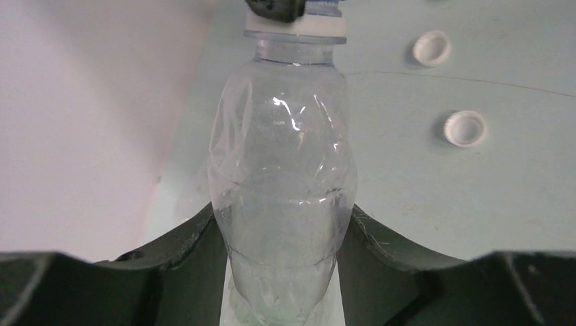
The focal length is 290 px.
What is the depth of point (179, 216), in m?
0.575
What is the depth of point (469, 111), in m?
0.248
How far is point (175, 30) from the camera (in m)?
0.585
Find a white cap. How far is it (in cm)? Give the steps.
Pixel: (464, 125)
Edge pixels: (465, 111), (465, 147)
Span in the image = 147 - 111 = 36 px
Physical span ≈ 3.1 cm
Distance = focal length * physical span / span in the image = 290 * 3.1 / 36 = 25.0 cm
